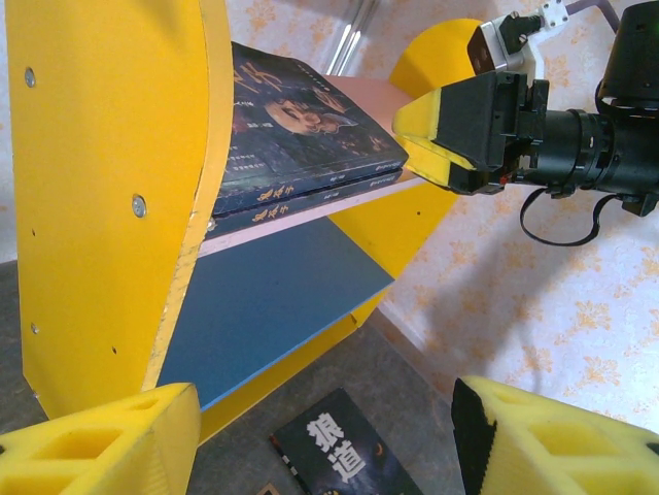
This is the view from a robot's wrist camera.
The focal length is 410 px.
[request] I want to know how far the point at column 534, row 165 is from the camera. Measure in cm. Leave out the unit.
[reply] 26.4
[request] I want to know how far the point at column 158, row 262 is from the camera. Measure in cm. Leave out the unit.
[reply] 21.2
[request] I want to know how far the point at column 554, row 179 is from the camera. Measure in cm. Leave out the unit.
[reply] 29.2
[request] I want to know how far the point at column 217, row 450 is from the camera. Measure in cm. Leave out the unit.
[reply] 52.5
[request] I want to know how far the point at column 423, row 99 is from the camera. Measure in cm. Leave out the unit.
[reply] 26.7
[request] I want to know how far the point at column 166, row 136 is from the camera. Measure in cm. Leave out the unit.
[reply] 17.8
